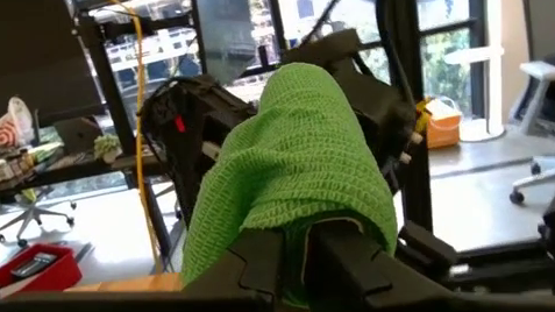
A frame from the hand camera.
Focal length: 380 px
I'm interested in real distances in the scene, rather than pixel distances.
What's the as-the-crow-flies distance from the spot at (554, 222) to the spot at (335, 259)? roughly 69.8 cm
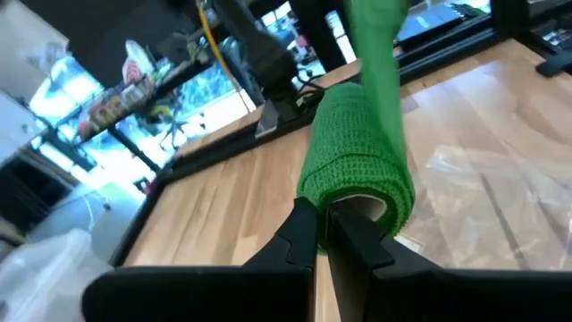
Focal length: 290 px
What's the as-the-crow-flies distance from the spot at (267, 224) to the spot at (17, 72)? roughly 450.8 cm
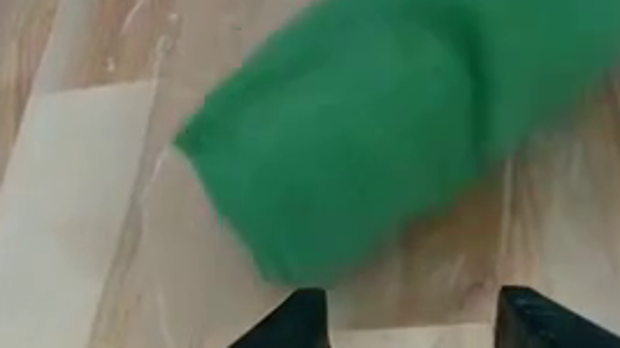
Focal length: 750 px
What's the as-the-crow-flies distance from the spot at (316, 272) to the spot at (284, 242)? roughly 1.1 cm
